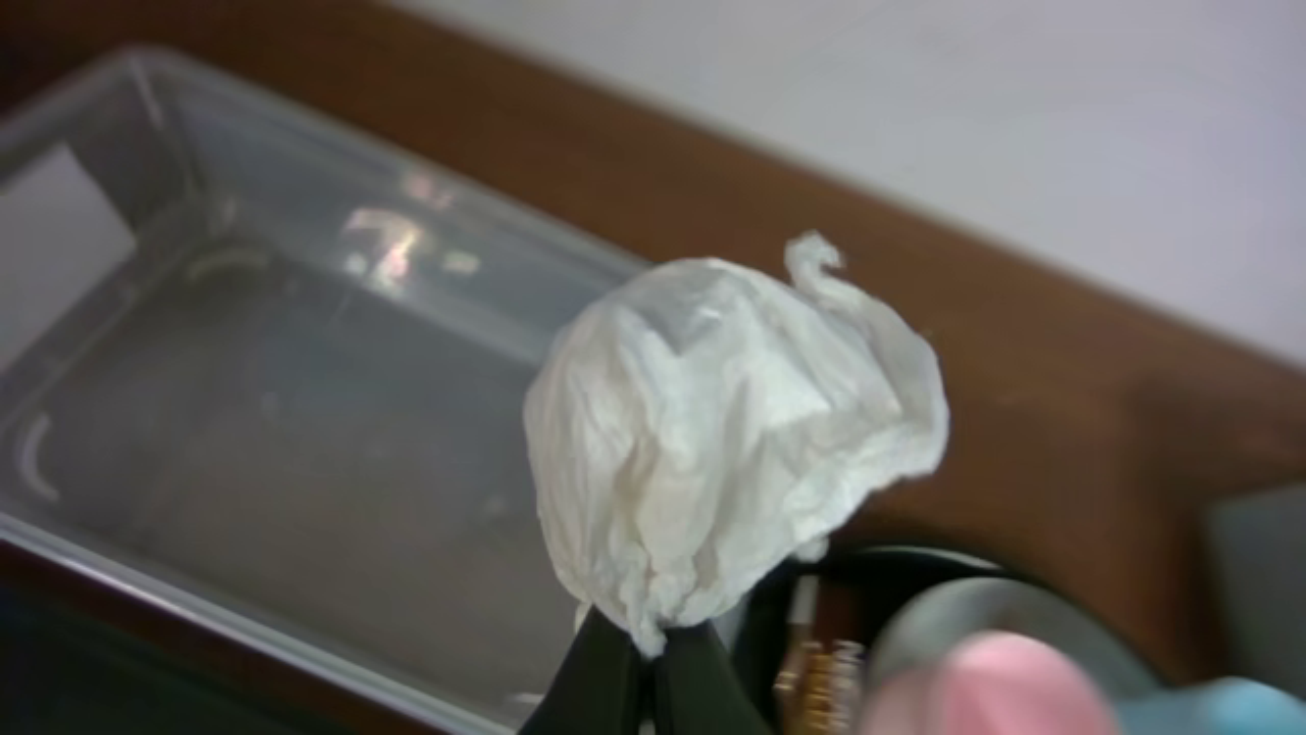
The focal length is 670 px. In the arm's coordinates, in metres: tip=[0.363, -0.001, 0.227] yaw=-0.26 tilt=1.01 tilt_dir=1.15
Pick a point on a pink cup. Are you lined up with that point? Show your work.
Pink cup: at (1005, 687)
Spot straight below the gripper: (523, 708)
Gap right in the picture ≈ 0.183 m
Gap up in the picture ≈ 0.005 m
Picture right, in the arm's axes = (cos(yaw), sin(yaw)) = (cos(-0.26), sin(-0.26)) = (0.966, -0.257)
Picture up, in the arm's axes = (-sin(yaw), cos(yaw)) = (0.257, 0.966)
Move = gap right * picture right + gap up * picture up = 0.183 * (0.966, -0.257) + 0.005 * (0.257, 0.966) = (0.178, -0.042) m
Goal = tip + move = (0.363, -0.001) + (0.178, -0.042) = (0.541, -0.043) m
Length of the move = sqrt(0.178^2 + (-0.042)^2) = 0.183 m
Lined up (within 0.02 m)? 0.183 >= 0.02, so no
